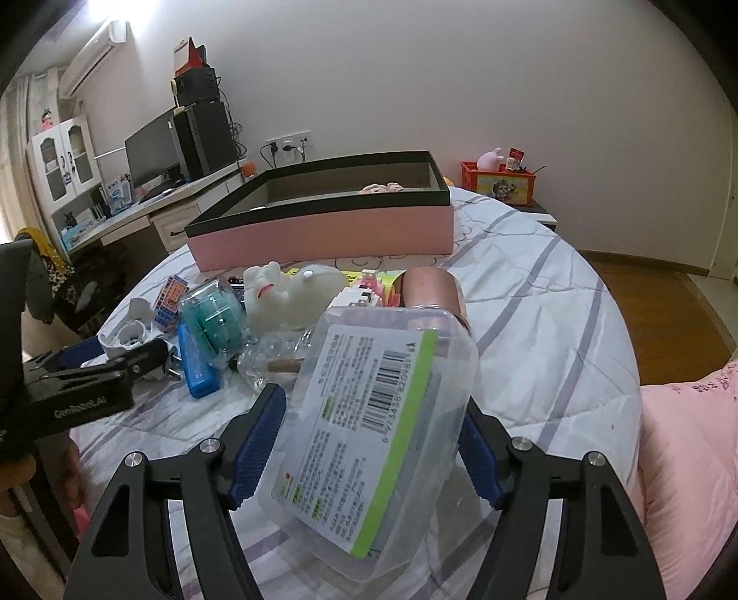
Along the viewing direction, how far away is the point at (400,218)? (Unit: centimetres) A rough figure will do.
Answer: It's 23 cm away.
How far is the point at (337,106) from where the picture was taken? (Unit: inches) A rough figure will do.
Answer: Estimated at 43 in.
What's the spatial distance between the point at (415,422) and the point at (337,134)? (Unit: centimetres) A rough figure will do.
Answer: Roughly 145 cm in a straight line.
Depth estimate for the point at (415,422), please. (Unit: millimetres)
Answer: 77 mm from the camera.
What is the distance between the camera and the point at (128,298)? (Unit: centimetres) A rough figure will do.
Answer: 28 cm from the camera.
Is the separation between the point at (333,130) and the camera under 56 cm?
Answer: nope
